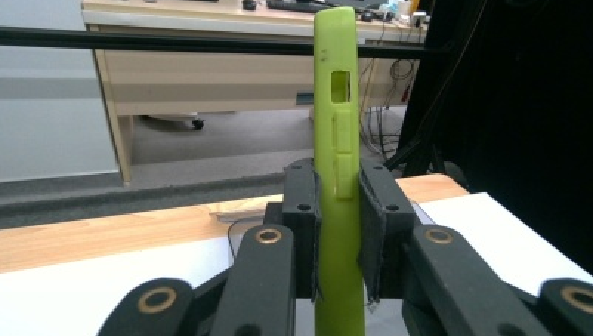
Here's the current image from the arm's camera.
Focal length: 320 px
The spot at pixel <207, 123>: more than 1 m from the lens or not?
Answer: yes
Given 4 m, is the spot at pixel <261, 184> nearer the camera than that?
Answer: yes
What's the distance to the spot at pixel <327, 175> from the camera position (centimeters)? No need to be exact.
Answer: Looks like 10 cm.
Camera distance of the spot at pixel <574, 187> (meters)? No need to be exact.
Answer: Its depth is about 1.12 m.
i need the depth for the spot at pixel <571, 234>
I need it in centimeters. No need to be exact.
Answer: It's about 115 cm away.
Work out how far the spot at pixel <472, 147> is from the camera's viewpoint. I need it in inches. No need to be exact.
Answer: Around 61 in.
